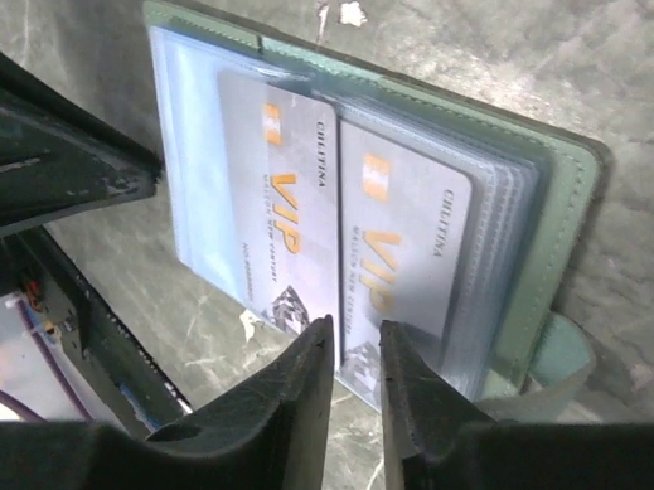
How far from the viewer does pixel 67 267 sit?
39.1 cm

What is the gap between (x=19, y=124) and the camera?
198mm

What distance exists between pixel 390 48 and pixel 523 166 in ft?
0.153

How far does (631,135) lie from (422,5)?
55 mm

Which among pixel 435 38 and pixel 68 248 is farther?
pixel 68 248

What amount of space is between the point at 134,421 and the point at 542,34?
0.389 metres

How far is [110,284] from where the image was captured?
1.138 feet

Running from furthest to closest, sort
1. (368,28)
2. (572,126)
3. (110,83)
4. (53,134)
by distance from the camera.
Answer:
1. (110,83)
2. (53,134)
3. (368,28)
4. (572,126)

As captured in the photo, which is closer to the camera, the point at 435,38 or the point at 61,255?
the point at 435,38

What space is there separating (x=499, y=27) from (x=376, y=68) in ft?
0.119

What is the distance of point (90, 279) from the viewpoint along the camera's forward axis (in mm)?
369

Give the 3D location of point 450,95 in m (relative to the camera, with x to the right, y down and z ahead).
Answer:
(0.029, -0.035, 0.127)

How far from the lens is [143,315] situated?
32.7 centimetres

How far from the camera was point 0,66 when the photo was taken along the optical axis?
211mm

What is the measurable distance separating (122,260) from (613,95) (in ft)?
0.897

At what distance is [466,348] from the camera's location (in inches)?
5.42

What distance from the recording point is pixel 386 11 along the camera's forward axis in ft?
0.433

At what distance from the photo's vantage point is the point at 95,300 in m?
0.377

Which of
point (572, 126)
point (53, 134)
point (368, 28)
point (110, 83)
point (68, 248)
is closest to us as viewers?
point (572, 126)

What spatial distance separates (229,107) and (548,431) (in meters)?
0.157

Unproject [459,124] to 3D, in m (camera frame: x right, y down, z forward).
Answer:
(0.031, -0.028, 0.125)

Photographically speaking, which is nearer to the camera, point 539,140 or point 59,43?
point 539,140

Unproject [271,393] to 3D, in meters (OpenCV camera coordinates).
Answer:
(-0.009, 0.025, 0.092)
